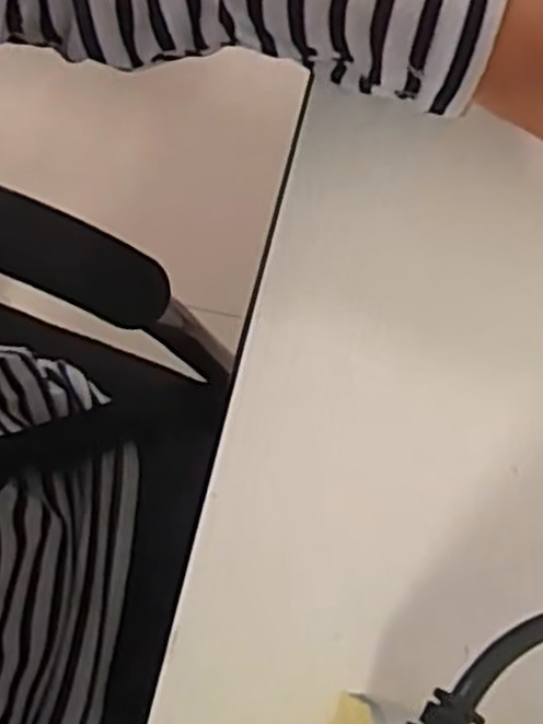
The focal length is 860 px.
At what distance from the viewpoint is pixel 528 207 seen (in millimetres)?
350

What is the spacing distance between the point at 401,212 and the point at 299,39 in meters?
0.08

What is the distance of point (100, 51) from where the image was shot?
337 mm

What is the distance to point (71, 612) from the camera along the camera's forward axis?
0.49 m

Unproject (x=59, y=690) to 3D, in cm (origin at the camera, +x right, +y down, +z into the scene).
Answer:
(-11.0, 16.9, 47.9)

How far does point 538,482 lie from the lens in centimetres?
32.4

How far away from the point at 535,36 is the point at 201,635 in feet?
0.78

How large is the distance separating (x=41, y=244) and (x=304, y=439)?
0.21 metres

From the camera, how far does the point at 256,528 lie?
1.064 ft

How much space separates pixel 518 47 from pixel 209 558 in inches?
8.28

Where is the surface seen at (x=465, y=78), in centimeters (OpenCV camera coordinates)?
(6.9, -10.0, 28.9)

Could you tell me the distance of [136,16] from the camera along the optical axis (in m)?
0.31

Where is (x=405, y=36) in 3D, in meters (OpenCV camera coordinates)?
(0.047, -0.113, 0.283)

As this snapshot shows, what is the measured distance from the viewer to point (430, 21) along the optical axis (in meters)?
0.28

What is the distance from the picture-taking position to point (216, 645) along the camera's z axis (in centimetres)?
31.2

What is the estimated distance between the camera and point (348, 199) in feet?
1.14

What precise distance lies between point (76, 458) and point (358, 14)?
31.2 cm
